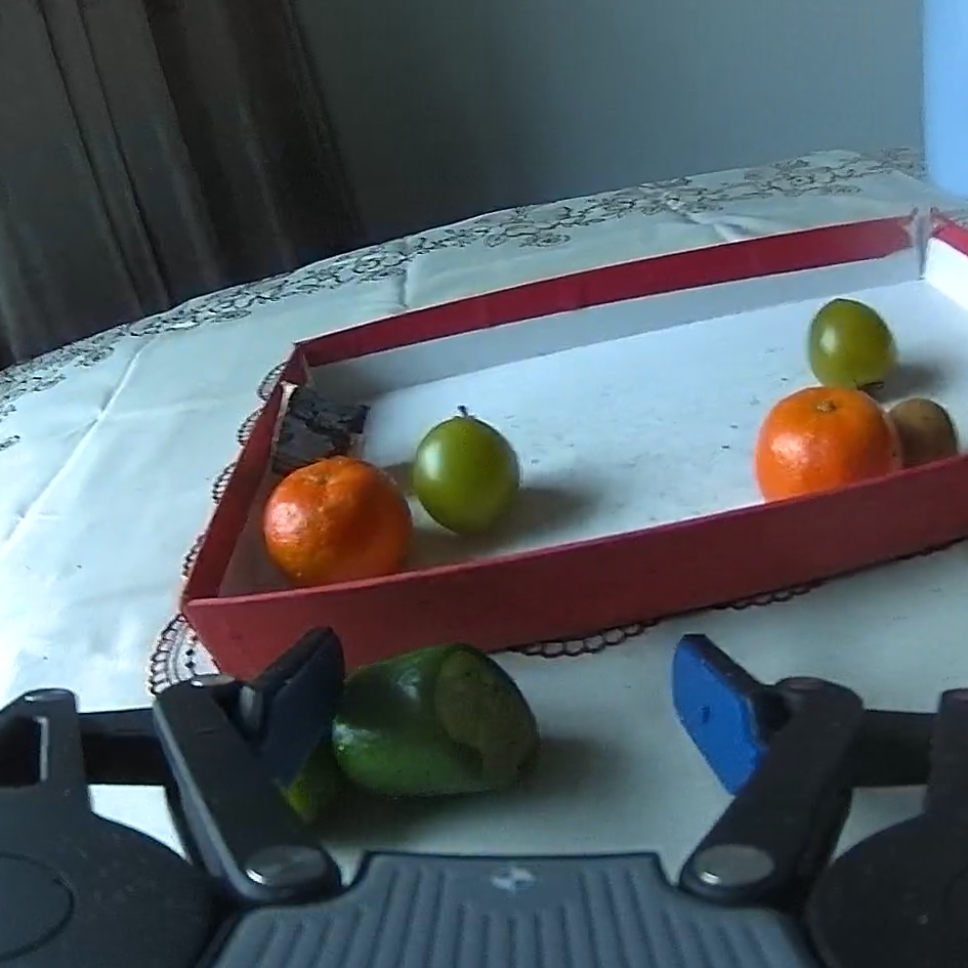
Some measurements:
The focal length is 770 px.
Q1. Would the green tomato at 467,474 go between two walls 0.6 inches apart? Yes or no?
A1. no

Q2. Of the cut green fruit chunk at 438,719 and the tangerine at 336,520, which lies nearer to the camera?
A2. the cut green fruit chunk

